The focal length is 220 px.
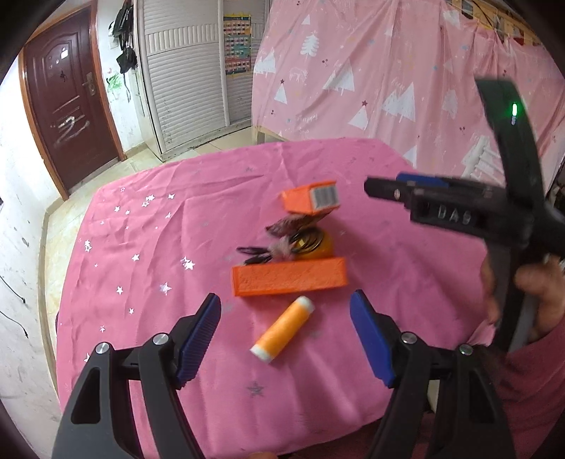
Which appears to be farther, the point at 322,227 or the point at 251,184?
the point at 251,184

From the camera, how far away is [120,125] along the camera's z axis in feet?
5.08

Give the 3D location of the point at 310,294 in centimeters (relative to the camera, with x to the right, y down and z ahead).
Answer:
(2.3, 4.7, 18.2)

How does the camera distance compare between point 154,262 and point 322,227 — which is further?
point 322,227

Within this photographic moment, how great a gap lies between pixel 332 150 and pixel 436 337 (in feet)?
1.06

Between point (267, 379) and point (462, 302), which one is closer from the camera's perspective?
point (267, 379)

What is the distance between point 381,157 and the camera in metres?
0.35

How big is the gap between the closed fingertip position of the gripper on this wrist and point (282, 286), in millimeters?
31

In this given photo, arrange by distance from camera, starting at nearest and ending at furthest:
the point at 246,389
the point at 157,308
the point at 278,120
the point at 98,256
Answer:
the point at 246,389 → the point at 157,308 → the point at 98,256 → the point at 278,120

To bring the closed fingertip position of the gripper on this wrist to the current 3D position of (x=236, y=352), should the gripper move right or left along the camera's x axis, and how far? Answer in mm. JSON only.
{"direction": "left", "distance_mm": 36}

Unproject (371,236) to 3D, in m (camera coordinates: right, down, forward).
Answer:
(0.098, -0.004, 0.229)

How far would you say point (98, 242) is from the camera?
0.21m

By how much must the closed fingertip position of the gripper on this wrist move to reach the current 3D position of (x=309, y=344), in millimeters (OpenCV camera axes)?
(20, 46, 23)

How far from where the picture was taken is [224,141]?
192.7 cm

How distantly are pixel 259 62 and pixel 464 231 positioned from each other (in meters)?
1.73

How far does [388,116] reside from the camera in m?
0.93

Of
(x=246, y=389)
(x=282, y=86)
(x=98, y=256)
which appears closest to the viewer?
(x=246, y=389)

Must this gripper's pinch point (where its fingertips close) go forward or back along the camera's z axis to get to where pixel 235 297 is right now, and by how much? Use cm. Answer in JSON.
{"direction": "forward", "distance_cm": 4.7}

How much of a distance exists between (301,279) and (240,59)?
2.32 metres

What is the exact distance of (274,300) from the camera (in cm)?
17.8

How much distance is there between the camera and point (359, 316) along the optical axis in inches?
3.89

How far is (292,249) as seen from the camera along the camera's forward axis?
0.607 ft

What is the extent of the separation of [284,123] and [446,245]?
1.44 metres

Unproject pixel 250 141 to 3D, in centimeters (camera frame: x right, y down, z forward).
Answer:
(-32.2, -95.4, 191.7)

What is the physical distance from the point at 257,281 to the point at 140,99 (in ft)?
6.80

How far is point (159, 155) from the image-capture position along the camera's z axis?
1.68 metres

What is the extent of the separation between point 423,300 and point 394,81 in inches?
46.36
